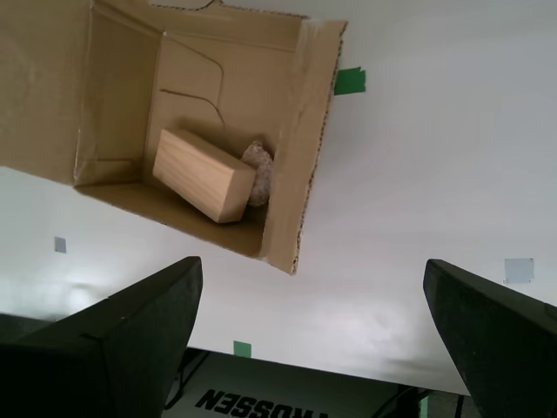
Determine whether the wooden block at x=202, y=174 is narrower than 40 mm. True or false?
False

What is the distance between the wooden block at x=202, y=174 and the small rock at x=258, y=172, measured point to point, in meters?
I get 0.060 m.

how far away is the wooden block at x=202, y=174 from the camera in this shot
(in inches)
It's 13.9 in away.

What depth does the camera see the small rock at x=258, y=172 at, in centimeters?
The depth is 36.7 cm.

